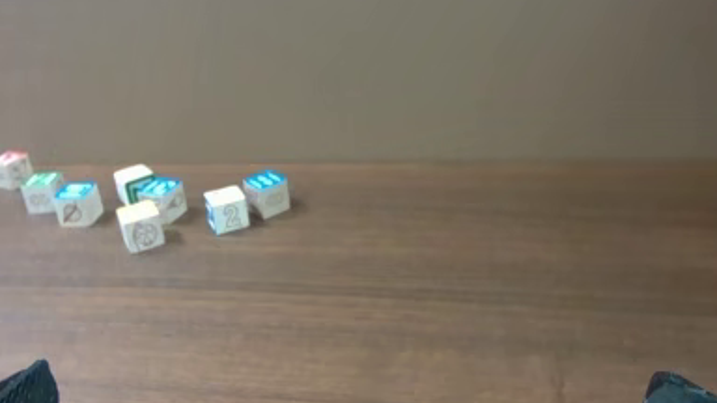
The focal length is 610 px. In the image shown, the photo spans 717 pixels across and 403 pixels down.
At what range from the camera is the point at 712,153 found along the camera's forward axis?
0.60 meters

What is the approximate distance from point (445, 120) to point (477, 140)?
0.130 feet

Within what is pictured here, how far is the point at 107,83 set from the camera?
633 millimetres

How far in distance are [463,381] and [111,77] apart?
0.48 meters

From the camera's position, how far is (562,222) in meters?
0.51

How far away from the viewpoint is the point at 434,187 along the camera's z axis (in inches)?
22.71

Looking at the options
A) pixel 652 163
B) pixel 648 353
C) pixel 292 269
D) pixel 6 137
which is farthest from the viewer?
pixel 6 137

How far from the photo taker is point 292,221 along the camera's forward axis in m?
0.53

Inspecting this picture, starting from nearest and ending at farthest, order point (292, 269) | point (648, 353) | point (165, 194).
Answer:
point (648, 353), point (292, 269), point (165, 194)

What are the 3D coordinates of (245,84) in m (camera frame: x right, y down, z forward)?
(-0.116, -0.120, 0.617)

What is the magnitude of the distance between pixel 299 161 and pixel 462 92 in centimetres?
18.5

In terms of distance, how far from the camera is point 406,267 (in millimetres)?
461

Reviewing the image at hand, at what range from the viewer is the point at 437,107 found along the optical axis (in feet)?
1.99

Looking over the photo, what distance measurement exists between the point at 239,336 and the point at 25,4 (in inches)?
17.27

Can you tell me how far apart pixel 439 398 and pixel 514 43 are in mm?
359

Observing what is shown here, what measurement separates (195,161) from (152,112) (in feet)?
0.23

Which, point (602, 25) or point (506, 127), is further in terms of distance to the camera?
point (506, 127)

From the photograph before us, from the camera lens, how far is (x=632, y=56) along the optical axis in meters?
0.56

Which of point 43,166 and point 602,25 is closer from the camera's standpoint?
point 602,25

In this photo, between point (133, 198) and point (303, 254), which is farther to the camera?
point (133, 198)

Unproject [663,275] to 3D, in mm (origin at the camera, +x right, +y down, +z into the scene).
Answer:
(216, 52, 433)

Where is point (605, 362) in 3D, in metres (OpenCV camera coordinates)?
(0.146, 0.095, 0.361)

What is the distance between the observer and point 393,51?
584 millimetres
